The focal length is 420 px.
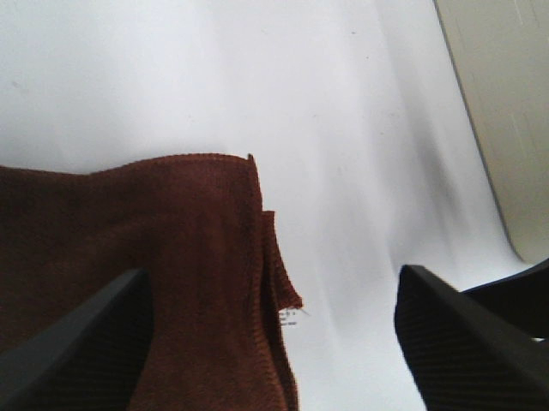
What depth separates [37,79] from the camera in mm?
194

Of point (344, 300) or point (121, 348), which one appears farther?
point (344, 300)

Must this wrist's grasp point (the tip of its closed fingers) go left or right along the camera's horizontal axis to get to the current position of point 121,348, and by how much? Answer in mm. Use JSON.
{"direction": "left", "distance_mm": 35}

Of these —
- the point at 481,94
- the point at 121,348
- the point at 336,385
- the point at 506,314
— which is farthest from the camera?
the point at 481,94

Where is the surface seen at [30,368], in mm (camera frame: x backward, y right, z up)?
(-71, -40, -30)

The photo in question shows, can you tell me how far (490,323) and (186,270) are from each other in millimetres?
139

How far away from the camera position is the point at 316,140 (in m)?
0.28

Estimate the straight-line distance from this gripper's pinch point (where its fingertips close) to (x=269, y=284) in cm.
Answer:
10.3

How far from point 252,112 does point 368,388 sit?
17.9cm

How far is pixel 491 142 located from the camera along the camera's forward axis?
1.184ft

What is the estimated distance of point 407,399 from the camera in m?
0.27

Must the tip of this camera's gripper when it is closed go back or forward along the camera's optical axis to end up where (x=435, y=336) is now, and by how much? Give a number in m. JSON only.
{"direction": "back", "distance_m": 0.023}

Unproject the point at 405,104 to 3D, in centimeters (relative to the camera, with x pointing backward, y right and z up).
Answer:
(-32.8, 10.2, 6.4)

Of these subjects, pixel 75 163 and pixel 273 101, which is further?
pixel 273 101

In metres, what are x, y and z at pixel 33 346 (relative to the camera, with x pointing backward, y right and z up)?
(-0.079, -0.044, -0.029)

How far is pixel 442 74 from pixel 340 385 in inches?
10.32

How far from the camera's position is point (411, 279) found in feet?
0.36

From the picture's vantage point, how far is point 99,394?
8.8 centimetres

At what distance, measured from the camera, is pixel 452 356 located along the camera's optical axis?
0.296 feet

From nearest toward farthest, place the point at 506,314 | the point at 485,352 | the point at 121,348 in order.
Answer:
the point at 485,352 → the point at 121,348 → the point at 506,314

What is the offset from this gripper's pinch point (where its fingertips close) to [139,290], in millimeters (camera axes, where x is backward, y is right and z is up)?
(13, -34, 5)

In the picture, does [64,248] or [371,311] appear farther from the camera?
[371,311]

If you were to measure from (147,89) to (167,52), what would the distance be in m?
0.03

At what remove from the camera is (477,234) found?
13.49 inches

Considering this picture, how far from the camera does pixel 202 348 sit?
7.59 inches

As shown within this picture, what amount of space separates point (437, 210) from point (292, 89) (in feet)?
0.48
